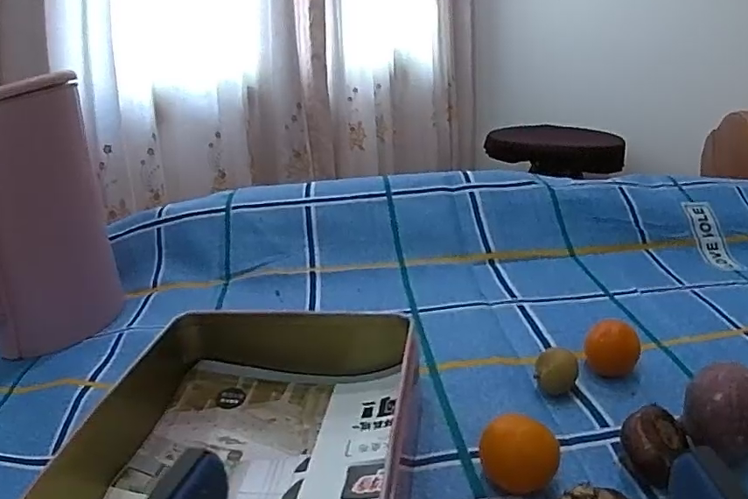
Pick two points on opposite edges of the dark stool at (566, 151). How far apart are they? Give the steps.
Physical span: about 58.8 cm
Endpoints: (484, 144), (624, 157)
Apparent span = sqrt((624 - 484)^2 + (157 - 144)^2) = 141 px
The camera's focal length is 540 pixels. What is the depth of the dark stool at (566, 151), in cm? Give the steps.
Distance from the camera = focal length * physical span / apparent span = 540 * 58.8 / 141 = 225.2 cm
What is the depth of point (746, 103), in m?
2.131
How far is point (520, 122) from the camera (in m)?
2.591
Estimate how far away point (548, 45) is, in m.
2.391
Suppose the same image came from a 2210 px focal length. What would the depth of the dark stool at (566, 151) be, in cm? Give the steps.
Distance from the camera = focal length * physical span / apparent span = 2210 * 58.8 / 141 = 921.6 cm
